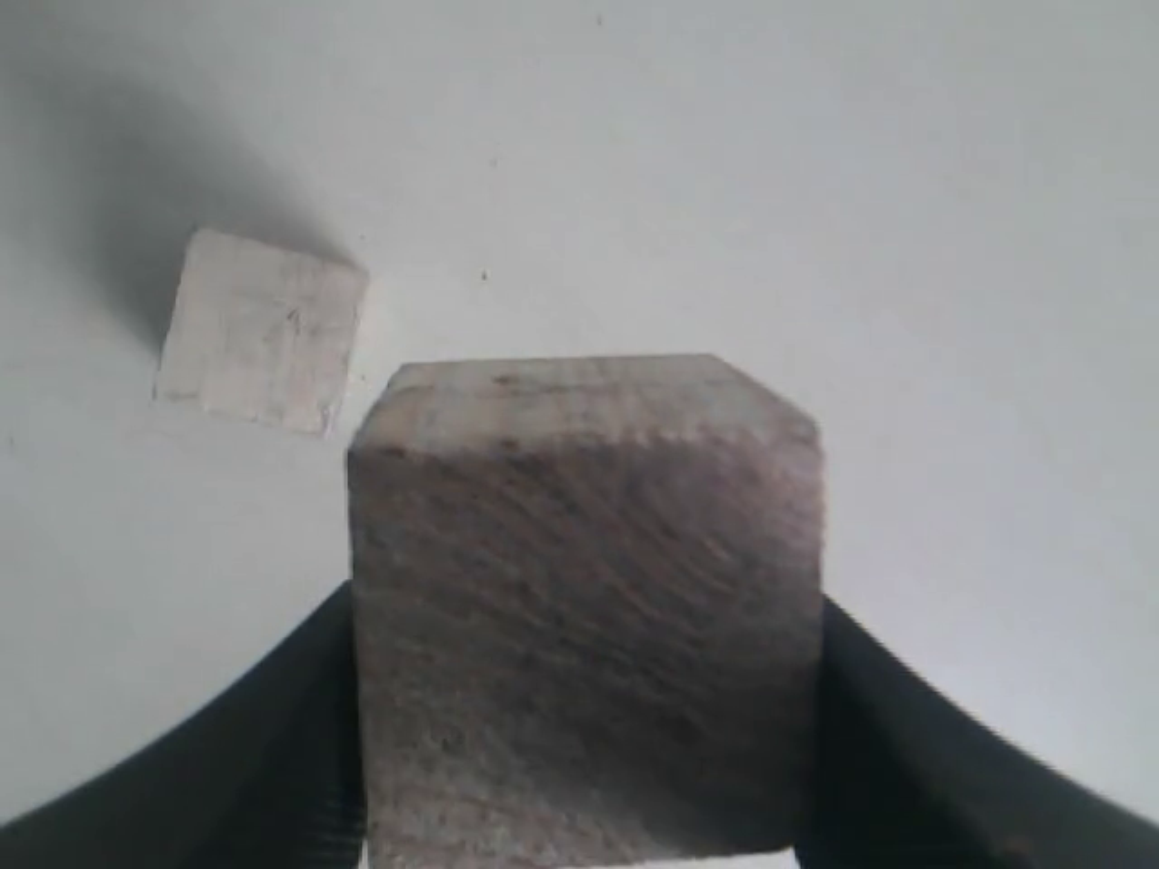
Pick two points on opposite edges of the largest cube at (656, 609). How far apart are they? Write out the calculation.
True size ≈ 4.6 cm
Endpoints: (356, 618), (821, 605)
Size in the image = √((821 - 356)² + (618 - 605)²) = 465 px
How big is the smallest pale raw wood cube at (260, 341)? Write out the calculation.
True size ≈ 4.0 cm
Endpoints: (242, 417), (282, 250)
Size in the image = √((282 - 242)² + (417 - 250)²) = 172 px
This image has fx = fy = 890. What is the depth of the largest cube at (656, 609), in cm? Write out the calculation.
Depth = focal length · true size / size in the image = 890 · 4.6 / 465 = 8.8 cm
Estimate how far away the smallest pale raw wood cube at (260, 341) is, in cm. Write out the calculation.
Depth = focal length · true size / size in the image = 890 · 4.0 / 172 = 20.7 cm
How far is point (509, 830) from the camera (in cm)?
6.5
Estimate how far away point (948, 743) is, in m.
0.077
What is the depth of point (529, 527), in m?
0.085
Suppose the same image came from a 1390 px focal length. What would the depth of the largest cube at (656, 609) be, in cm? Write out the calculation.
Depth = focal length · true size / size in the image = 1390 · 4.6 / 465 = 13.8 cm
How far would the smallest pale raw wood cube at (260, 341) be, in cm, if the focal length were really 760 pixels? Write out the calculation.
Depth = focal length · true size / size in the image = 760 · 4.0 / 172 = 17.7 cm
